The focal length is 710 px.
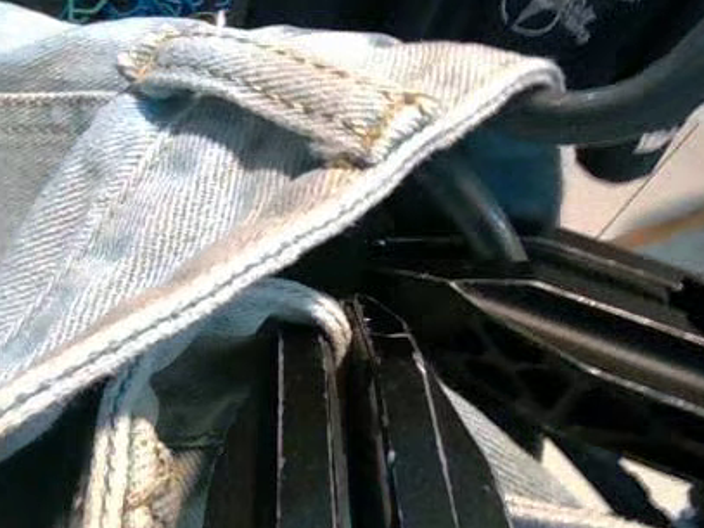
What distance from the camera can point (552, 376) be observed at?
0.343 ft

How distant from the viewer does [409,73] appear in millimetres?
89

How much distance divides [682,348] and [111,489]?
7.9cm

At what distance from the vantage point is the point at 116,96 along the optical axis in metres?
0.111

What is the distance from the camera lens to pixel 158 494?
0.080 meters

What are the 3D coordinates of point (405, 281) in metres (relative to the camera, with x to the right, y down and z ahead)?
(0.008, 0.002, 0.108)

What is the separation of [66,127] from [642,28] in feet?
1.746

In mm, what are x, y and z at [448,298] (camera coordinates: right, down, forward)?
(14, 5, 105)

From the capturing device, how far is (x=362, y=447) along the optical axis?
78 mm

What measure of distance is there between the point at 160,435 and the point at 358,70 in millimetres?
53

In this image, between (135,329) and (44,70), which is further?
(44,70)

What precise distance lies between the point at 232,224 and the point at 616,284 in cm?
6.0

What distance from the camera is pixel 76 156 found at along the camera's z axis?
4.14 inches

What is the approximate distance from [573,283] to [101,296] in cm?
6.9

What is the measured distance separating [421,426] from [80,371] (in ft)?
0.118

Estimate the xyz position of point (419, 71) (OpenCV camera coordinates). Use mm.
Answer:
(8, -24, 89)

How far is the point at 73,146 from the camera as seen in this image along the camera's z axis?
10.9 cm

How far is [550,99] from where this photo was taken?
0.315 ft

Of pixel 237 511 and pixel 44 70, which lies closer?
pixel 237 511

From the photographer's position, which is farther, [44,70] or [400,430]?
[44,70]

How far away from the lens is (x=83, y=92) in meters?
0.116
